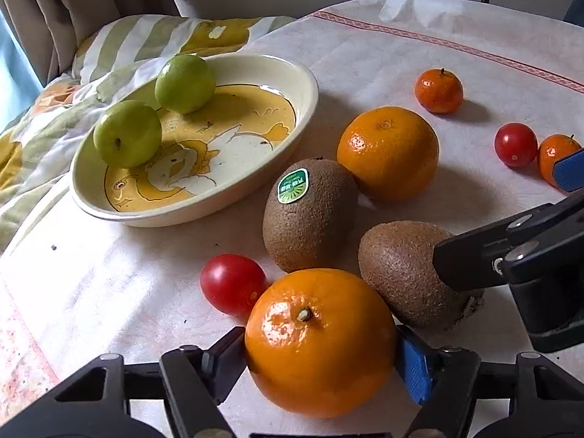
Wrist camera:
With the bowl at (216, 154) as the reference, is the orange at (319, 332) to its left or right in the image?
right
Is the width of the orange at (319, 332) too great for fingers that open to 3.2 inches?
no
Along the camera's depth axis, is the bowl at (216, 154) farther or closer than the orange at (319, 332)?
farther
